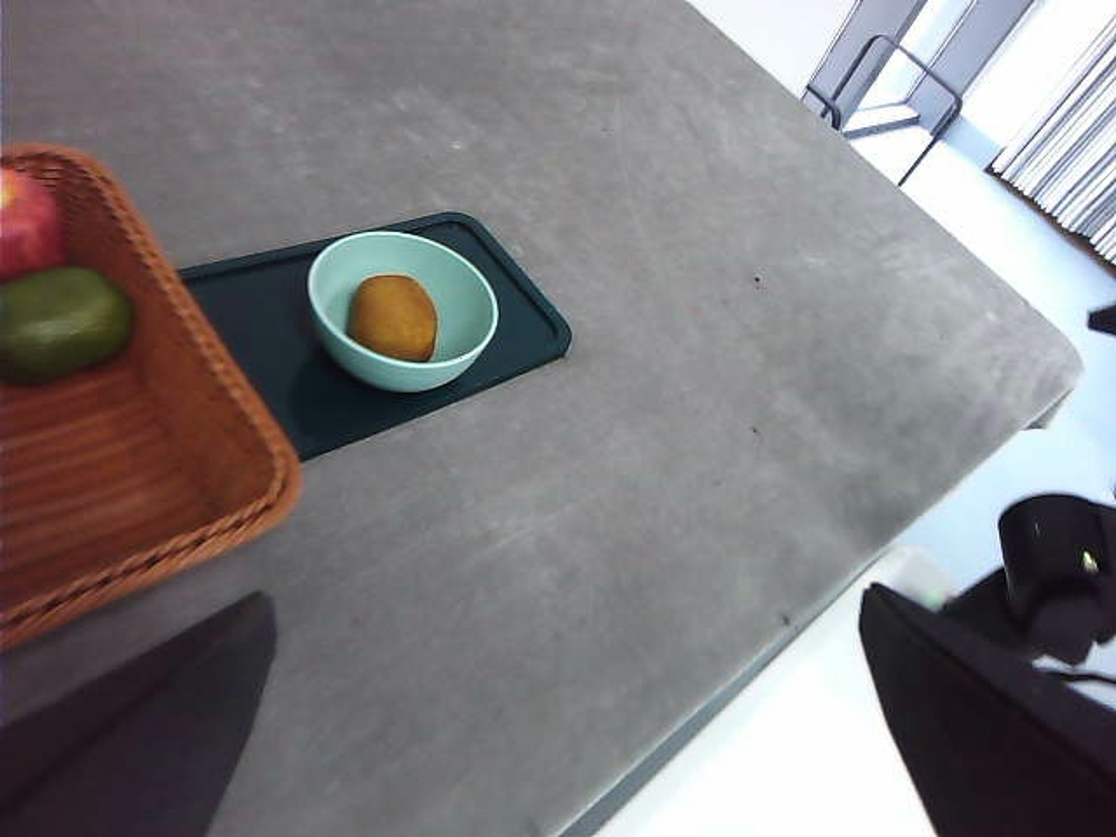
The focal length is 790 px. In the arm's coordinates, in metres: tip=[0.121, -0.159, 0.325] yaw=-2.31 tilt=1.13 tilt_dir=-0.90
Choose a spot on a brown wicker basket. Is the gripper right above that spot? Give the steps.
Brown wicker basket: pixel (145, 462)
Going straight down, the gripper lands: below the image
Offset right in the image ~ -0.151 m
Offset up in the image ~ 0.216 m
Image right, in the arm's axes = (cos(yaw), sin(yaw)) = (cos(-2.31), sin(-2.31)) = (-0.674, -0.739)
Image up, in the arm's axes = (-sin(yaw), cos(yaw)) = (0.739, -0.674)
Move = offset right * image right + offset up * image up = -0.151 * (-0.674, -0.739) + 0.216 * (0.739, -0.674) = (0.261, -0.034) m
Target = tip + move = (0.121, -0.159) + (0.261, -0.034) = (0.382, -0.193) m
Length of the move = sqrt(0.261**2 + (-0.034)**2) = 0.263 m
Lined up (within 0.02 m)? 0.263 >= 0.02, so no
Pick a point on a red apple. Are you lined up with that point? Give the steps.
Red apple: pixel (28, 210)
Going straight down, the gripper lands: below the image
Offset right in the image ~ -0.236 m
Offset up in the image ~ 0.310 m
Image right, in the arm's axes = (cos(yaw), sin(yaw)) = (cos(-2.31), sin(-2.31)) = (-0.674, -0.739)
Image up, in the arm's axes = (-sin(yaw), cos(yaw)) = (0.739, -0.674)
Move = offset right * image right + offset up * image up = -0.236 * (-0.674, -0.739) + 0.310 * (0.739, -0.674) = (0.388, -0.035) m
Target = tip + move = (0.121, -0.159) + (0.388, -0.035) = (0.509, -0.194) m
Length of the move = sqrt(0.388**2 + (-0.035)**2) = 0.390 m
Lined up (within 0.02 m)? 0.390 >= 0.02, so no
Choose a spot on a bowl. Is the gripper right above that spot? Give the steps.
Bowl: pixel (462, 297)
Going straight down, the gripper lands: below the image
Offset right in the image ~ 0.002 m
Offset up in the image ~ 0.375 m
Image right, in the arm's axes = (cos(yaw), sin(yaw)) = (cos(-2.31), sin(-2.31)) = (-0.674, -0.739)
Image up, in the arm's axes = (-sin(yaw), cos(yaw)) = (0.739, -0.674)
Move = offset right * image right + offset up * image up = 0.002 * (-0.674, -0.739) + 0.375 * (0.739, -0.674) = (0.276, -0.254) m
Target = tip + move = (0.121, -0.159) + (0.276, -0.254) = (0.397, -0.413) m
Length of the move = sqrt(0.276**2 + (-0.254)**2) = 0.375 m
Lined up (within 0.02 m)? 0.375 >= 0.02, so no
